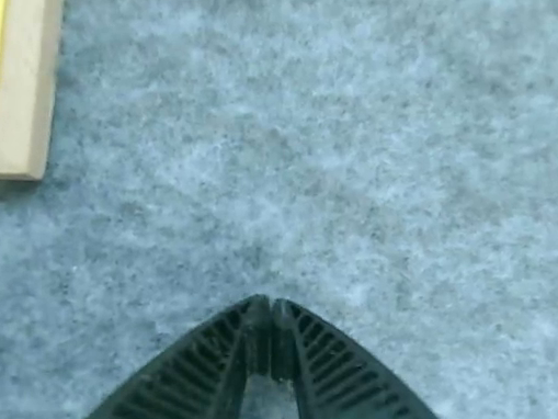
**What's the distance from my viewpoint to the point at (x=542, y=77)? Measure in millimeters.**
123 mm

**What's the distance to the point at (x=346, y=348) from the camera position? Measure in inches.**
4 in

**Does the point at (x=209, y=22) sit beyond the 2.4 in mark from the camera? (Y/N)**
Y

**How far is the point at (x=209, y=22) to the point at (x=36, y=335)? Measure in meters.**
0.09 m

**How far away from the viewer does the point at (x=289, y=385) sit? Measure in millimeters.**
116 mm

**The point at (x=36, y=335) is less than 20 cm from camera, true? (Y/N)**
Y

